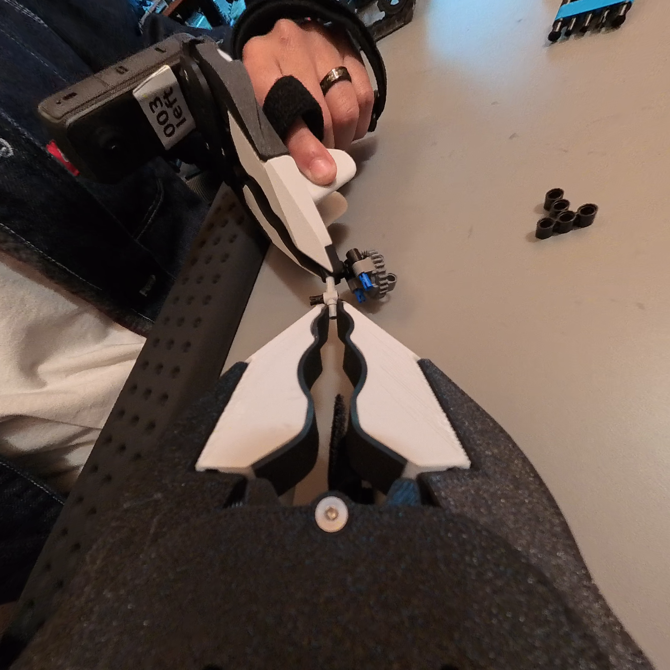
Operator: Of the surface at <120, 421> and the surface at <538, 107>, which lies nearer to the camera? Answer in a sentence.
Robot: Out of the surface at <120, 421> and the surface at <538, 107>, closest to the camera is the surface at <538, 107>.
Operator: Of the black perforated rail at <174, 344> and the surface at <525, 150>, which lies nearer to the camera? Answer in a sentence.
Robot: Out of the black perforated rail at <174, 344> and the surface at <525, 150>, closest to the camera is the surface at <525, 150>.
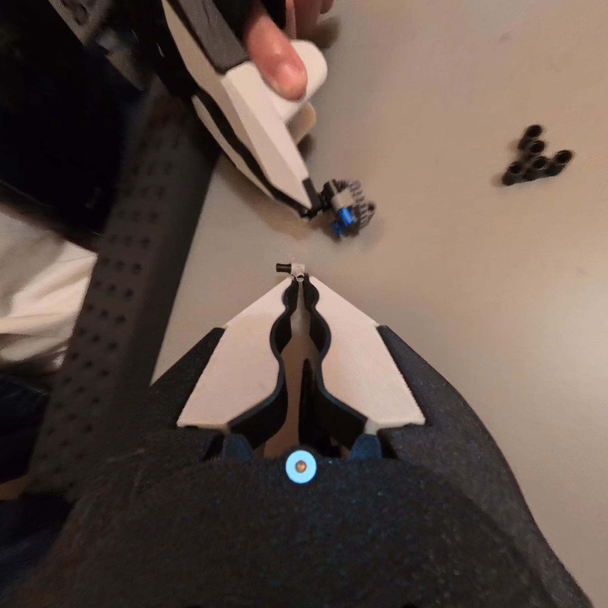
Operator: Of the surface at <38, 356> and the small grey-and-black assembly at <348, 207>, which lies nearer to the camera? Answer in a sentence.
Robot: Out of the surface at <38, 356> and the small grey-and-black assembly at <348, 207>, closest to the camera is the small grey-and-black assembly at <348, 207>.
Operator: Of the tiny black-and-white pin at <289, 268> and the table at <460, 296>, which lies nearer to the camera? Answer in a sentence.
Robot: Out of the tiny black-and-white pin at <289, 268> and the table at <460, 296>, closest to the camera is the table.
